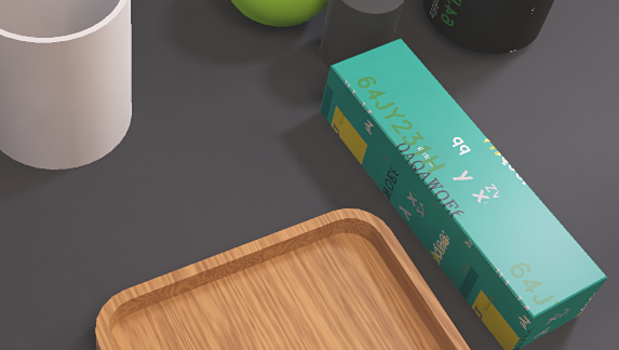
Prompt: Estimate the camera's range to the cylinder located at (x=361, y=11).
A. 318.7 cm
B. 100.9 cm
C. 56.8 cm
D. 179.3 cm
Response: C

Prompt: Please report the distance between the lens and the mug located at (x=48, y=78).
A. 76.4 cm
B. 48.4 cm
Response: B

Prompt: So how far away from us is the spot at (x=564, y=335) in this picture?
A. 26.6 cm
B. 52.7 cm
Response: B

Prompt: For the log: distance between the cylinder located at (x=361, y=11) and the box located at (x=459, y=196)?
A. 12.2 cm
B. 8.0 cm
C. 5.2 cm
Response: A

